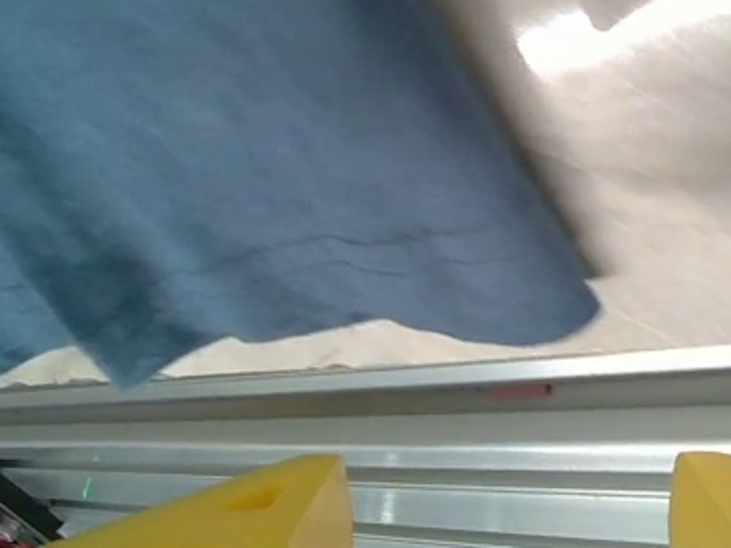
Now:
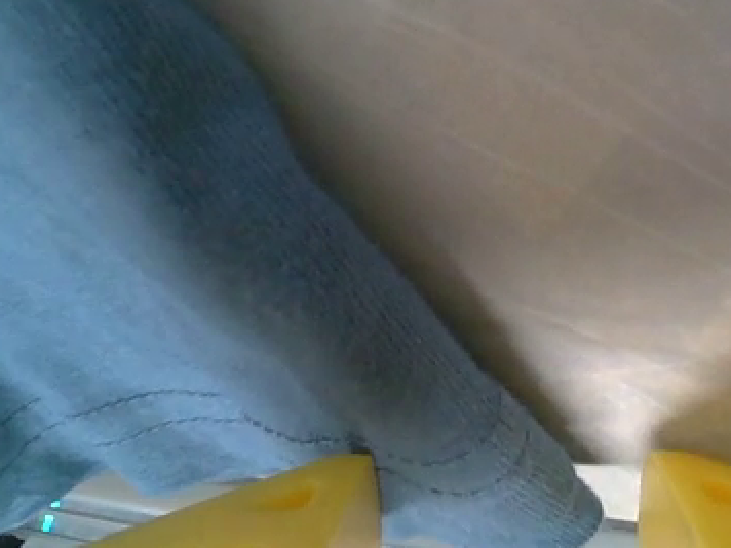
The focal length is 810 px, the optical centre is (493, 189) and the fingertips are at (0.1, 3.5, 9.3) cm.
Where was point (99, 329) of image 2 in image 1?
[236, 189]
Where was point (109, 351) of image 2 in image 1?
[240, 210]
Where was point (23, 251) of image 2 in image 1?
[199, 118]
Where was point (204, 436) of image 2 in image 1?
[304, 286]
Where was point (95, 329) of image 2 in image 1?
[232, 190]
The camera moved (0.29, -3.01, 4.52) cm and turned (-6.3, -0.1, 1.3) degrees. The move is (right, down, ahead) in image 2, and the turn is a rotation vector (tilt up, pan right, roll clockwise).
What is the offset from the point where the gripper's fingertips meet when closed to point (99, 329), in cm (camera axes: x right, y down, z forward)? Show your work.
Match in image 1: (236, 189)
Lens distortion: small
Without the rotation = (236, 189) rotated by (6.3, 0.1, -1.3) degrees = (235, 105)
Shift in y = 105 - 329 = -224 px
Pixels from centre = 105 - 189 = -84 px
Depth = (focal length × move down - pixels from centre × move ahead) / shift = (810 × (-3.01) - (-84) × 4.52) / (-224) = (-2438.1 - (-379.68)) / (-224) = -2058.42 / (-224) = 9.2 cm
Right of the camera = (x - centre x) × depth / focal length = (99 - 493) × 9.2 / 810 = -4.5 cm
Down from the camera = (y - centre y) × depth / focal length = (329 - 189) × 9.2 / 810 = 1.6 cm
Offset = (right, down, depth) - fingertips = (-4.5, 1.6, 9.2) - (0.1, 3.5, 9.3) = (-4.6, -1.9, -0.1) cm
Would closing now pinch that exact spot? no
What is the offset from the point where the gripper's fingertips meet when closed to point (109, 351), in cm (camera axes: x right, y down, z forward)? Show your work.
Match in image 1: (240, 210)
Lens distortion: small
Without the rotation = (240, 210) rotated by (6.3, 0.1, -1.3) degrees = (240, 127)
Shift in y = 127 - 351 = -224 px
Pixels from centre = 127 - 189 = -62 px
Depth = (focal length × move down - pixels from centre × move ahead) / shift = (810 × (-3.01) - (-62) × 4.52) / (-224) = (-2438.1 - (-280.24)) / (-224) = -2157.86 / (-224) = 9.6 cm
Right of the camera = (x - centre x) × depth / focal length = (109 - 493) × 9.6 / 810 = -4.6 cm
Down from the camera = (y - centre y) × depth / focal length = (351 - 189) × 9.6 / 810 = 1.9 cm
Offset = (right, down, depth) - fingertips = (-4.6, 1.9, 9.6) - (0.1, 3.5, 9.3) = (-4.7, -1.6, 0.3) cm
Would closing now pinch that exact spot? maybe
